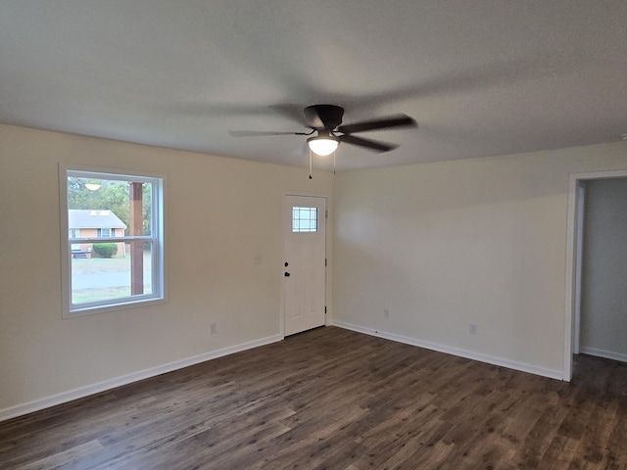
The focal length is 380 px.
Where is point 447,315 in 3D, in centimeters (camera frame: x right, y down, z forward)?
(166, 100, 476)

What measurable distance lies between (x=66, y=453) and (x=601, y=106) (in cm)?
426

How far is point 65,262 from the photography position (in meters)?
3.35

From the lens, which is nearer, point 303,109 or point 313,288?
point 303,109

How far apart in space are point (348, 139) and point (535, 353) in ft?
10.5

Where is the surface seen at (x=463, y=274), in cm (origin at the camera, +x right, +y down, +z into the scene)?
(181, 48, 461)

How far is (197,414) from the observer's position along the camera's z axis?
3174mm

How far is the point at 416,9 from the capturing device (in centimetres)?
138

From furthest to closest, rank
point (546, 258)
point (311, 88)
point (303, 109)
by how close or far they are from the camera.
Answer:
point (546, 258)
point (303, 109)
point (311, 88)

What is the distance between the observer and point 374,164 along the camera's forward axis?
507 cm

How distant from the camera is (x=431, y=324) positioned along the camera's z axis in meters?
4.90

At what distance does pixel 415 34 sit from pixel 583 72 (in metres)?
1.01

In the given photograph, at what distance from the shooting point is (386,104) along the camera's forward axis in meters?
2.45

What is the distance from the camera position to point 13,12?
4.62ft

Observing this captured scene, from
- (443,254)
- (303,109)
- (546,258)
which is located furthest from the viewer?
(443,254)

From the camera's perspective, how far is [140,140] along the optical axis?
361cm

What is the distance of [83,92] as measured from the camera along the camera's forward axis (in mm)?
2279

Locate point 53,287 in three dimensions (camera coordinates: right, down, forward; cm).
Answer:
(-224, 45, 330)

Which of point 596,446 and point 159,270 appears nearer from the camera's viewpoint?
point 596,446

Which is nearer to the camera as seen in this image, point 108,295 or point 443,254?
point 108,295

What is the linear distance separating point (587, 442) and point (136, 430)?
11.0 ft

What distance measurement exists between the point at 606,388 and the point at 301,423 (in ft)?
9.97

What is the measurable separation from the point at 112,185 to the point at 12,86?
1635mm
